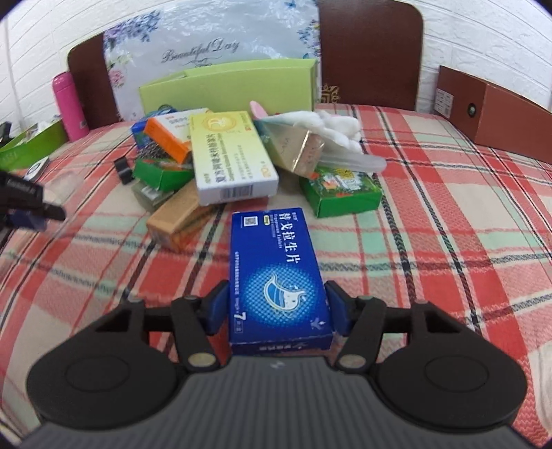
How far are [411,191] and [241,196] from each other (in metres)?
0.174

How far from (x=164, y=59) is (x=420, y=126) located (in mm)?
521

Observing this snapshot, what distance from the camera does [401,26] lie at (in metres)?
0.340

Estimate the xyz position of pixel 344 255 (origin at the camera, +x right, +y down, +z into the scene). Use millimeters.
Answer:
(50, 24, 186)

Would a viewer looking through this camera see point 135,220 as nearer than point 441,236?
No

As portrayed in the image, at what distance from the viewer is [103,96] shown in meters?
0.480

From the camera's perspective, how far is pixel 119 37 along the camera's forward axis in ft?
1.245

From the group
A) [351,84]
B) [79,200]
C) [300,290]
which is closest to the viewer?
[300,290]

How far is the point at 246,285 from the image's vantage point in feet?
0.430

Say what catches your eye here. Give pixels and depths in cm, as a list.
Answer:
- tan box [176, 217]: 19.1 cm
- plaid cloth [431, 241]: 19.0 cm
- yellow-white box [228, 162]: 20.8 cm
- green box [341, 193]: 21.3 cm
- blue medicine box [276, 263]: 14.3 cm
- orange box [169, 138]: 24.0 cm

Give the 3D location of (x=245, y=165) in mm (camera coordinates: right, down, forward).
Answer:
(-26, -48, 209)

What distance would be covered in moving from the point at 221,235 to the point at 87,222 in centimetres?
16.8

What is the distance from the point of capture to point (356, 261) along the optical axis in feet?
0.595

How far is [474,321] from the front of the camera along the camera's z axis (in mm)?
130

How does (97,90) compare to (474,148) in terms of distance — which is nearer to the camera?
(474,148)

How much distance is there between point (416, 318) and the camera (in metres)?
0.075

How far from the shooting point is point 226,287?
126 millimetres
